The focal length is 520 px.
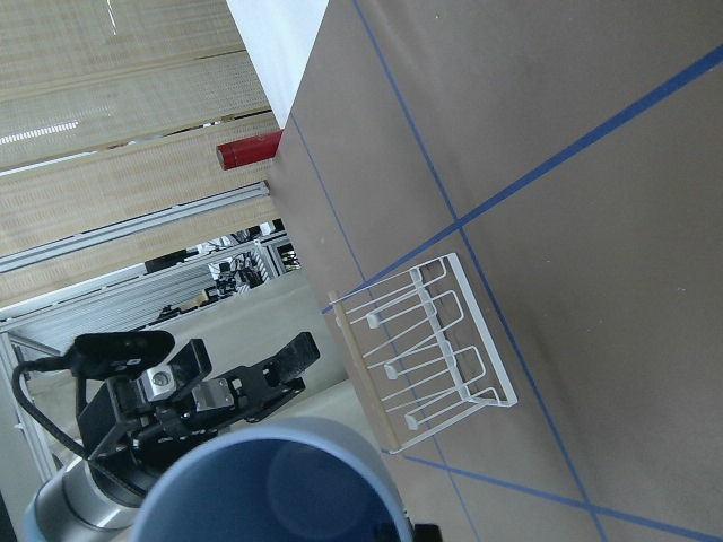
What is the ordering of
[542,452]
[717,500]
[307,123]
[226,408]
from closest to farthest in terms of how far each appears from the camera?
[226,408]
[717,500]
[542,452]
[307,123]

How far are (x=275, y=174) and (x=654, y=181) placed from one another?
1.078 metres

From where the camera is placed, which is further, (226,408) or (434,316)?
(434,316)

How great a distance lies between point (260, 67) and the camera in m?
1.516

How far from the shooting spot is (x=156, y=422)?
34.7 cm

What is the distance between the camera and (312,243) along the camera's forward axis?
1305mm

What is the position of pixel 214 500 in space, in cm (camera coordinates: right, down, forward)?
(-6.1, 9.5, 21.4)

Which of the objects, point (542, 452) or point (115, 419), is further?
point (542, 452)

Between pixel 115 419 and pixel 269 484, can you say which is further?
pixel 115 419

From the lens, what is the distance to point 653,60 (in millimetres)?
389

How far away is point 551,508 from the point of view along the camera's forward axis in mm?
736

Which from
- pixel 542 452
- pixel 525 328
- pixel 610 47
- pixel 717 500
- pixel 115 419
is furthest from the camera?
pixel 542 452

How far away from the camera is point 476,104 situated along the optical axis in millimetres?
583

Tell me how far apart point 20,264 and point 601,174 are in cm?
165.9

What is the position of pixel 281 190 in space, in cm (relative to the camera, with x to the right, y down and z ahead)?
(-21.0, -20.8, 137.1)

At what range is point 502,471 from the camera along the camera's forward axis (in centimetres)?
83.2

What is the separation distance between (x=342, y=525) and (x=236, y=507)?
0.178ft

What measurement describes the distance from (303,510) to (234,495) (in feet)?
0.130

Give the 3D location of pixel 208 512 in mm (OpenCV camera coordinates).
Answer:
(-62, 99, 211)

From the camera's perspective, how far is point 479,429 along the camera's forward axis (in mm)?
847

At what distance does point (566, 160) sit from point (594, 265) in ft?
0.350

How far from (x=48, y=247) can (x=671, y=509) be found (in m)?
1.691

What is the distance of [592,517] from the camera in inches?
25.98
